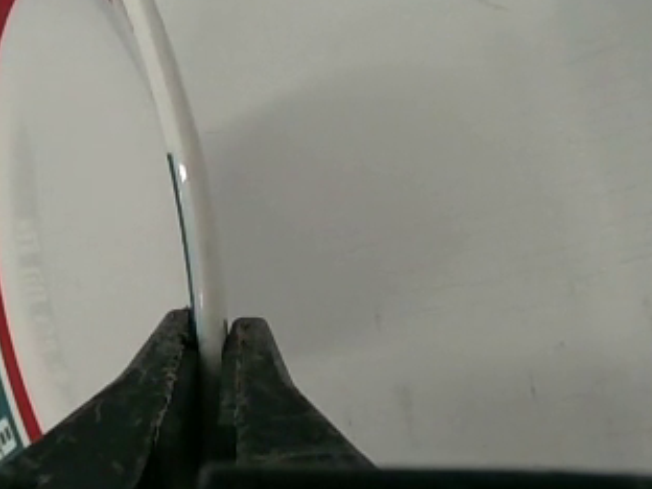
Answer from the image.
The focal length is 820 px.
The spot at (x=287, y=360) and the spot at (x=559, y=174): which of them is farther from the lens? Tell me briefly.

I'd go with the spot at (x=287, y=360).

Of the spot at (x=124, y=341) and the spot at (x=536, y=9), which is a longer way from the camera? Tell me briefly.

The spot at (x=536, y=9) sits farther back.

the depth at the spot at (x=65, y=268) (cm)? Tell me briefly.

Roughly 21.8 centimetres.

